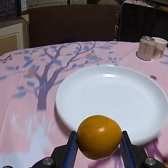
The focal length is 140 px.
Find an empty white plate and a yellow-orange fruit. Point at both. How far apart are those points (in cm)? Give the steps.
Empty white plate: pixel (112, 96), depth: about 34.5 cm
Yellow-orange fruit: pixel (99, 136), depth: about 9.9 cm
Gap in the image plane: about 4.9 cm
Depth gap = 34.5 - 9.9 = 24.6 cm
Total distance = sqrt(gap in the image plane^2 + depth gap^2) = sqrt(4.9^2 + 24.6^2) = 25.1 cm
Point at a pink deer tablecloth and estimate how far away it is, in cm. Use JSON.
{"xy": [10, 115], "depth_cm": 27.4}
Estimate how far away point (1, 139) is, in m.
0.23
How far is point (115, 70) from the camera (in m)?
0.40
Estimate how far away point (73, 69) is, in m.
0.44
